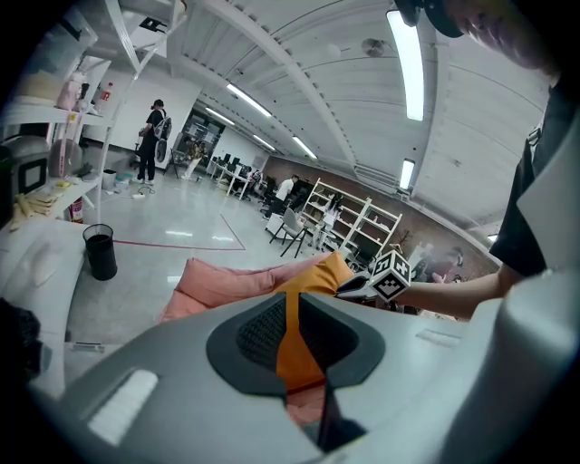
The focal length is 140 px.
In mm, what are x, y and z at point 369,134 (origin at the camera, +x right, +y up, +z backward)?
(1578, 1922, -2264)

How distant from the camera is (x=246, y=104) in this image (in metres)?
3.012

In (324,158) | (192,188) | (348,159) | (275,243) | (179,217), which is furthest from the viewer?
(324,158)

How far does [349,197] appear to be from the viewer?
4120 mm

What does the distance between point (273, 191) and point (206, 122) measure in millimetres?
3645

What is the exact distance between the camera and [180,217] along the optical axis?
174.6 cm

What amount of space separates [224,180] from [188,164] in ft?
4.459

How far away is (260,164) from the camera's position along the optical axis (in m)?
4.929

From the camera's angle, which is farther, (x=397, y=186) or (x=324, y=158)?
(x=324, y=158)

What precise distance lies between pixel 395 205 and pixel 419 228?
987mm

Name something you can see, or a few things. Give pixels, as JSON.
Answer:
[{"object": "cushion", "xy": [314, 273]}]

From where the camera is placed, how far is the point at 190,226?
171.0 centimetres

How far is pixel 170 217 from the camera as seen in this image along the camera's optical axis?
5.252ft

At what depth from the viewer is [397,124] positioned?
156.8cm

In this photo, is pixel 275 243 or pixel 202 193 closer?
pixel 275 243

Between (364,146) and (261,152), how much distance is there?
370.4 centimetres

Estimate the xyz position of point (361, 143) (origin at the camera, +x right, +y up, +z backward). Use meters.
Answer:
(1.634, 2.011, -2.749)

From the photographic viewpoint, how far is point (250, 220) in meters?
3.106
